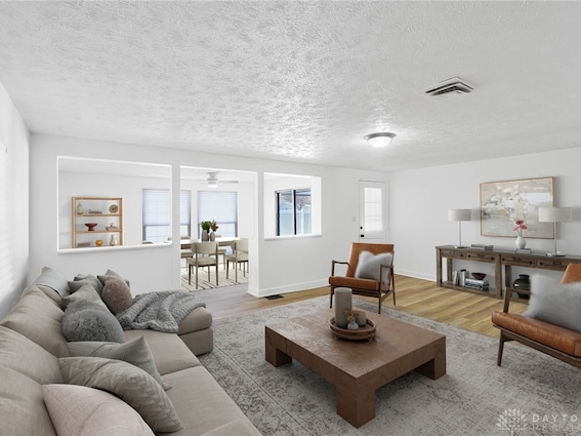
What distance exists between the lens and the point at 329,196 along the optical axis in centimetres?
610

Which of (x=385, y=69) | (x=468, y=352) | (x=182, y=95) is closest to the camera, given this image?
(x=385, y=69)

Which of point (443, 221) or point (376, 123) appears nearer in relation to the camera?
point (376, 123)

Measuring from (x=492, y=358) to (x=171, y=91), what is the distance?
370 centimetres

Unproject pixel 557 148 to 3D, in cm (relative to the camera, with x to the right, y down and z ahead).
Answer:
(403, -105, 468)

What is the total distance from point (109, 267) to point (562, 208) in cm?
631

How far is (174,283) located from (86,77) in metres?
2.99

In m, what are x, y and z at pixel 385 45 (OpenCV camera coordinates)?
(0.55, -1.00, 1.77)

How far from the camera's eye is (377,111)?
289cm

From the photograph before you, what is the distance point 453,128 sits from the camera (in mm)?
3534

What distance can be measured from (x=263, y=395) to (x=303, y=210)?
20.7 ft

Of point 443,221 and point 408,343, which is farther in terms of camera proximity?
point 443,221

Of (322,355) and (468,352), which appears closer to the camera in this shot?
(322,355)

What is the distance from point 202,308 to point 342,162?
374cm

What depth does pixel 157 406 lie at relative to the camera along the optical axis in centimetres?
124

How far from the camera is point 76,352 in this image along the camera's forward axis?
1.48 m

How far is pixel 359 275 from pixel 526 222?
3.03 m

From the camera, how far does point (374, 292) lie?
4.10m

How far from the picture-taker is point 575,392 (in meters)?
2.38

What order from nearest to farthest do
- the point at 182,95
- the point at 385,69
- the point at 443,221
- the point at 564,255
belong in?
the point at 385,69, the point at 182,95, the point at 564,255, the point at 443,221

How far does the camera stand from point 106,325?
173 centimetres

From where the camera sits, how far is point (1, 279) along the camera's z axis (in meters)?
2.13

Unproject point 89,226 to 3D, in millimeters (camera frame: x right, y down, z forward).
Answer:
(-4563, 184, 6770)
